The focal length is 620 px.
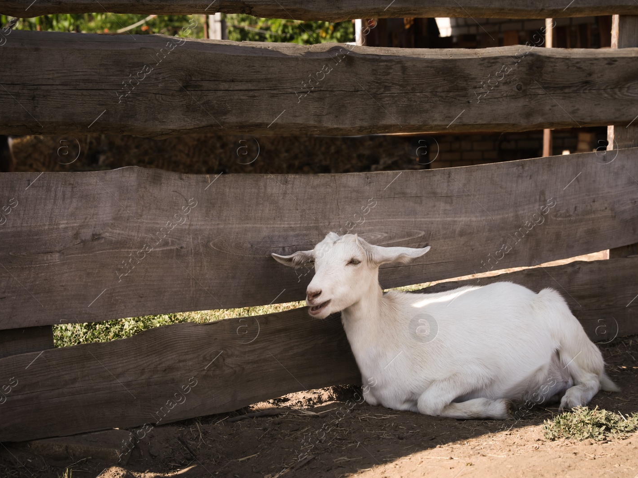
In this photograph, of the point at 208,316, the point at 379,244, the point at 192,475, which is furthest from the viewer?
the point at 208,316

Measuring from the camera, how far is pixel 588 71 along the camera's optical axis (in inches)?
187

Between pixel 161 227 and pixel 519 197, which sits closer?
pixel 161 227

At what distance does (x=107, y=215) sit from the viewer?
3566 millimetres

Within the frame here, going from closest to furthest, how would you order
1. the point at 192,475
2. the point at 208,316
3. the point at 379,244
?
the point at 192,475 → the point at 379,244 → the point at 208,316

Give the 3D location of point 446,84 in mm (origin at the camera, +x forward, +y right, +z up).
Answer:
(4339, 902, 1093)

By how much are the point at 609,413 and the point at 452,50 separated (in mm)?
2646

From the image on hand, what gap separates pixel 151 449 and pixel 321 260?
1501 mm

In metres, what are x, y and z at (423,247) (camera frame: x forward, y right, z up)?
(4.20, 0.71, -0.06)

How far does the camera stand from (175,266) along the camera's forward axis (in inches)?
148

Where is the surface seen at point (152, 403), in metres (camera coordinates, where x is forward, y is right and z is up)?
(3.80, -1.02, -1.01)

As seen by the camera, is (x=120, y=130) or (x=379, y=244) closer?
(x=120, y=130)

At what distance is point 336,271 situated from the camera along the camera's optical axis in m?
3.69

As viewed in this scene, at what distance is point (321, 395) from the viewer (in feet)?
14.8

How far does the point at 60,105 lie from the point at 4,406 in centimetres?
168

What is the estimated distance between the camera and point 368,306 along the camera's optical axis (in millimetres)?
4021

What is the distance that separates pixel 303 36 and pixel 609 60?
9.97 metres

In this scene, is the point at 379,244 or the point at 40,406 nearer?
the point at 40,406

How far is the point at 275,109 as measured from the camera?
3.88 m

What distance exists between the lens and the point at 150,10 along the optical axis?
3.65 m

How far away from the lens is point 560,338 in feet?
13.7

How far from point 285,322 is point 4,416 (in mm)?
1727

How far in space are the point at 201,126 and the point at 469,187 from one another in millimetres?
2021
